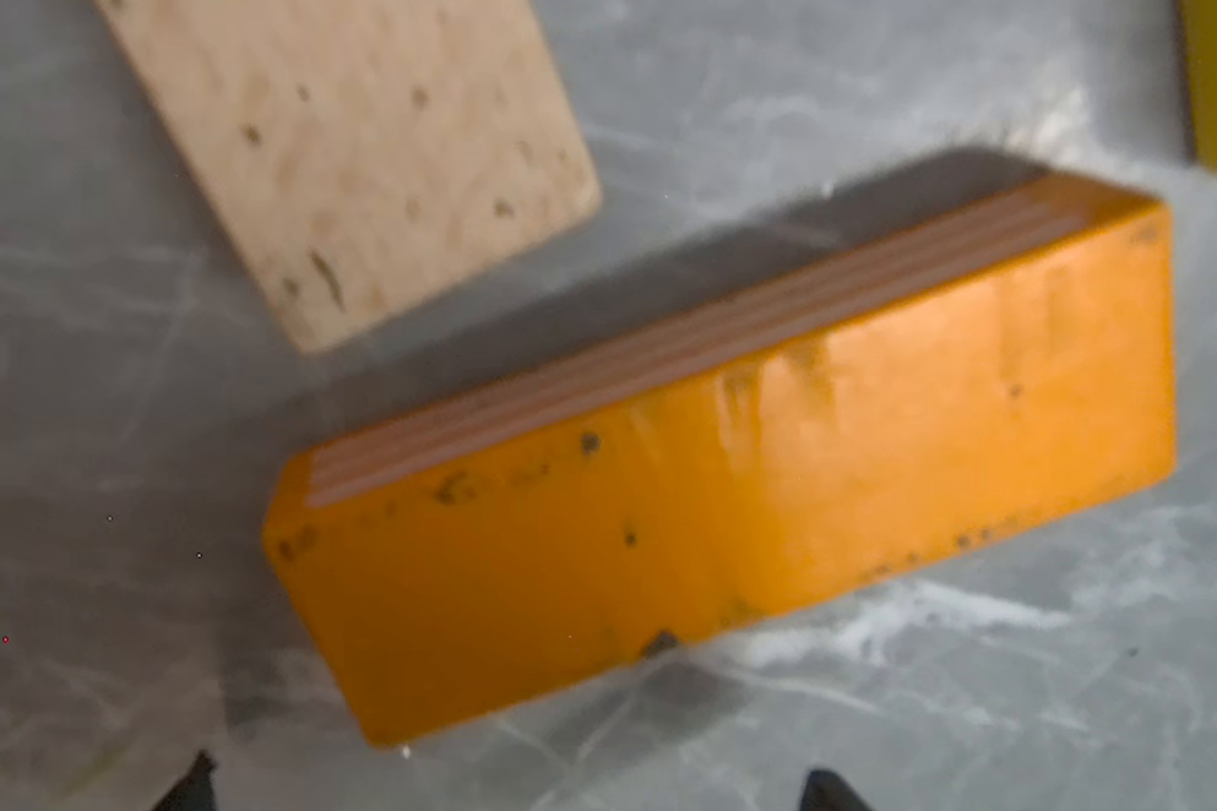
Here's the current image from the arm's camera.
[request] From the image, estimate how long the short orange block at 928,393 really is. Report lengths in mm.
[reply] 86 mm
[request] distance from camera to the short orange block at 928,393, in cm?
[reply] 8 cm
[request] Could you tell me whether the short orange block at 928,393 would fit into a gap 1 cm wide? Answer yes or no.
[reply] No
